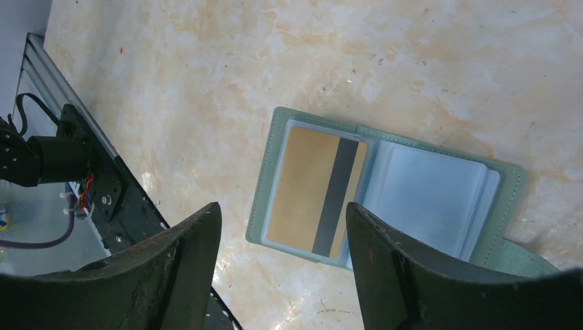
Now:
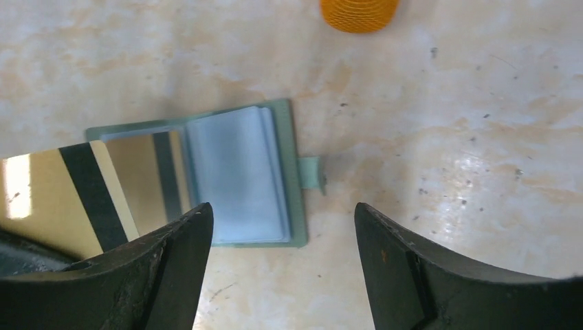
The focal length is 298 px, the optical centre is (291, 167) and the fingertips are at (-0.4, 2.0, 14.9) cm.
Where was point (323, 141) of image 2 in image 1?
[548, 237]
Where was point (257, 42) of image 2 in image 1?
[518, 87]
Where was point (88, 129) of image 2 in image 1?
[277, 107]
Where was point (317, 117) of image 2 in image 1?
[555, 207]
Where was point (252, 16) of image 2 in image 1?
[528, 53]
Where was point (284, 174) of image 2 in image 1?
[479, 248]
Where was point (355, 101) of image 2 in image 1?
out of view
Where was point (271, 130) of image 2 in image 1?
[490, 197]
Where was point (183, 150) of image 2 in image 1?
[363, 166]
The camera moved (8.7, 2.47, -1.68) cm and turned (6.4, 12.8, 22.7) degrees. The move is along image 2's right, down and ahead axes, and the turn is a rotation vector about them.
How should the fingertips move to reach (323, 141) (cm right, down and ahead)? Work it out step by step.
Same point in image 1: (548, 237)
Lens distortion: small
Without the rotation = (548, 237) rotated by (-6.4, -12.8, -22.7) degrees = (464, 179)
Disparity in x = 464 - 323 = 141 px
Pixels from centre = 464 - 291 = 173 px
Depth = (focal length × move right - pixels from centre × move ahead) / disparity = (298 × 8.7 - 173 × (-1.68)) / 141 = (2592.6 - (-290.64)) / 141 = 2883.24 / 141 = 20.4 cm
Right of the camera = (x - centre x) × depth / focal length = (323 - 291) × 20.4 / 298 = 2.2 cm
Down from the camera = (y - centre y) × depth / focal length = (141 - 167) × 20.4 / 298 = -1.8 cm
From the fingertips = (right, down, depth) - fingertips = (2.2, -1.8, 20.4) - (-0.4, 2.0, 14.9) = (2.6, -3.8, 5.5) cm
Between the fingers? no
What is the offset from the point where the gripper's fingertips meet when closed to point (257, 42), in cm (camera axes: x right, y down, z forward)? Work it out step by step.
Same point in image 1: (518, 87)
Lens distortion: small
Without the rotation = (518, 87) rotated by (-6.4, -12.8, -22.7) degrees = (389, 71)
Disparity in x = 389 - 257 = 132 px
Pixels from centre = 389 - 291 = 98 px
Depth = (focal length × move right - pixels from centre × move ahead) / disparity = (298 × 8.7 - 98 × (-1.68)) / 132 = (2592.6 - (-164.64)) / 132 = 2757.24 / 132 = 20.9 cm
Right of the camera = (x - centre x) × depth / focal length = (257 - 291) × 20.9 / 298 = -2.4 cm
Down from the camera = (y - centre y) × depth / focal length = (42 - 167) × 20.9 / 298 = -8.8 cm
From the fingertips = (right, down, depth) - fingertips = (-2.4, -8.8, 20.9) - (-0.4, 2.0, 14.9) = (-2.0, -10.8, 6.0) cm
Between the fingers? no
